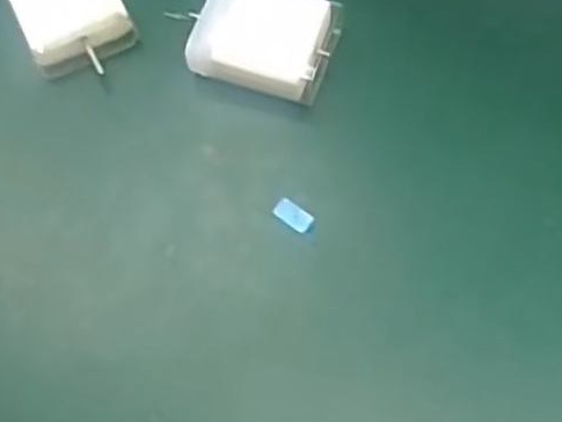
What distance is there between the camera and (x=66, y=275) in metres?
0.309

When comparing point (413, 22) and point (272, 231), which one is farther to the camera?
point (413, 22)

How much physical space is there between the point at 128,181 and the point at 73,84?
0.168 ft

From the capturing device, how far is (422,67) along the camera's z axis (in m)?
0.329

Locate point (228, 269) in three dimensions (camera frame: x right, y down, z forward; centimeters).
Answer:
(-1.9, 2.1, 30.2)

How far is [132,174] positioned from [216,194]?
3.4cm

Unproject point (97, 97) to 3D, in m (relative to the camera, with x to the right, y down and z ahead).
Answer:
(-0.073, -0.045, 0.339)

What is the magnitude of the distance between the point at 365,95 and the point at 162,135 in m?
0.080

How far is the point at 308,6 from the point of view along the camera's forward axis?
328 mm

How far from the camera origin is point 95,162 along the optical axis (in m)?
0.326

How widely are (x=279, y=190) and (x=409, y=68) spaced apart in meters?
0.072

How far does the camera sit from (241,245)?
0.304 meters

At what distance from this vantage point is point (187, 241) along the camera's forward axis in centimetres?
30.7

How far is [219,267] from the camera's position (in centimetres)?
30.2

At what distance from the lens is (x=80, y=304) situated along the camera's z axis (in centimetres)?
30.4

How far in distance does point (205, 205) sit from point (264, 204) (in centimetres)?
2.2

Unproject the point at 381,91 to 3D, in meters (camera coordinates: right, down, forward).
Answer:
(0.039, -0.046, 0.325)

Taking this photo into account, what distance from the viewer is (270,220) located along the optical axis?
307 millimetres

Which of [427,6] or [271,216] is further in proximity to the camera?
[427,6]

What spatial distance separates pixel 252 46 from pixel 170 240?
0.261ft
